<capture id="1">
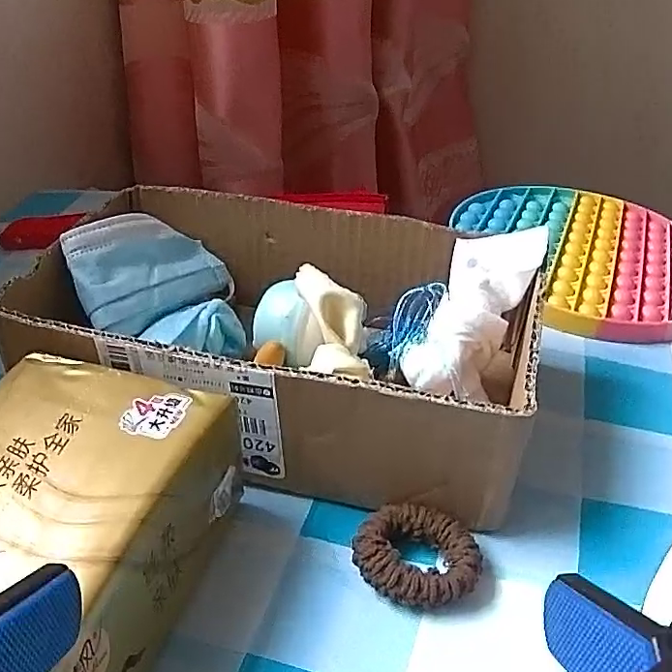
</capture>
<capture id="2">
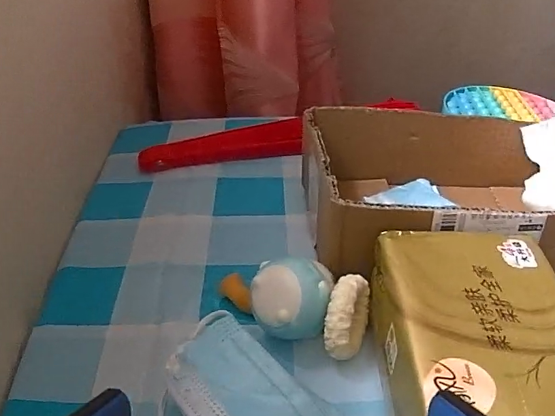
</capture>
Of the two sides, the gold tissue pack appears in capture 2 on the right.
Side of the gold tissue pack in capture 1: left.
